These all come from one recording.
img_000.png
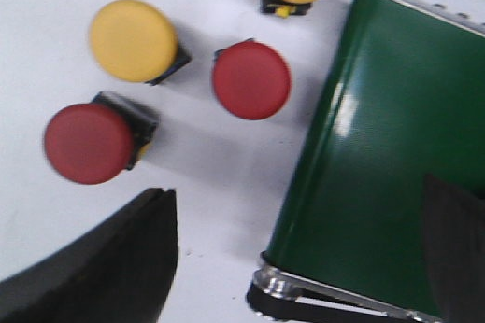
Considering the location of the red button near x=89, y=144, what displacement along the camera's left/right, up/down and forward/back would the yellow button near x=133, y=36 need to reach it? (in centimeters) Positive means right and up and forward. -2.0, -4.9, 0.1
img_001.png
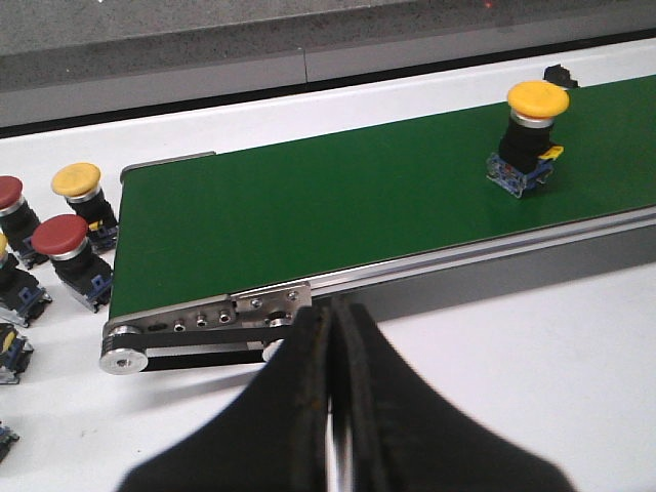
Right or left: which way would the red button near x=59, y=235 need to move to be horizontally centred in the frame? right
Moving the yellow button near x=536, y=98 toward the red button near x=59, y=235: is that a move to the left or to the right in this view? left
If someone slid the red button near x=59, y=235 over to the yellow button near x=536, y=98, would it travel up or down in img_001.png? up
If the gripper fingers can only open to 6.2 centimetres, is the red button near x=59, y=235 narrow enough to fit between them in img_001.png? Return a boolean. True
